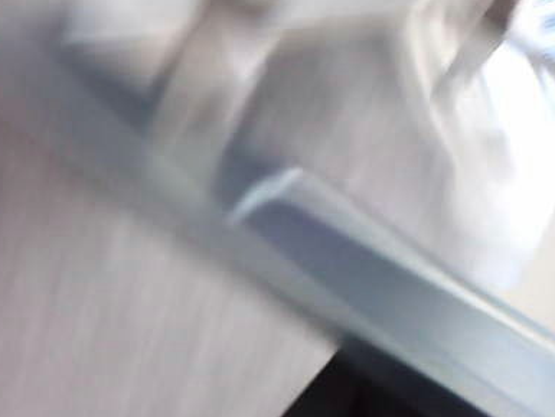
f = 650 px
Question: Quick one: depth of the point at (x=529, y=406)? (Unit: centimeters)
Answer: 10.0cm

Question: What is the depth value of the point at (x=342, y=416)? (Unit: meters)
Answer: 0.096m

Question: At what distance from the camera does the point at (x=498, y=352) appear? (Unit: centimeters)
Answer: 10.8cm

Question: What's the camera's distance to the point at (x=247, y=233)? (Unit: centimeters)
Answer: 13.2cm

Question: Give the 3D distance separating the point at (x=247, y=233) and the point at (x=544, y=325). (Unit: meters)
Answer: 0.063m

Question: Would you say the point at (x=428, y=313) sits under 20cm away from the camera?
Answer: yes

